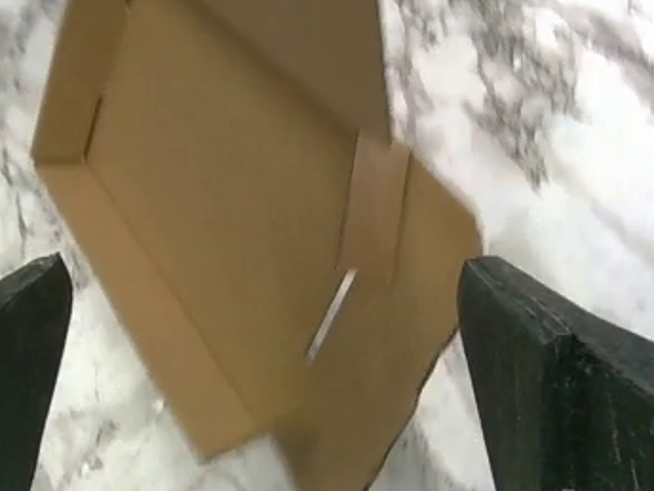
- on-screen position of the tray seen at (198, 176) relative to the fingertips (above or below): above
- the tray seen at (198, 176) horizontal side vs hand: left
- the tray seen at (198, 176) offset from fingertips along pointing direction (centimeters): 12
